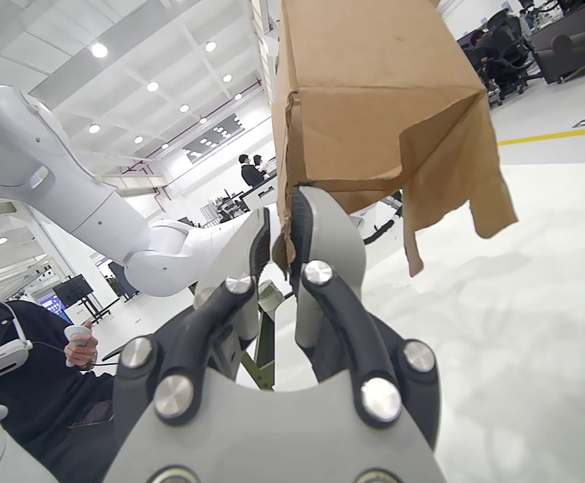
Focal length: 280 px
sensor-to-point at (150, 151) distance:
22 ft
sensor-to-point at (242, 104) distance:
21 ft
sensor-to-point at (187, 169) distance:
22 ft
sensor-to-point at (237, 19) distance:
15 ft
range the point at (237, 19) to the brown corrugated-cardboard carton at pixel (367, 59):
20 ft
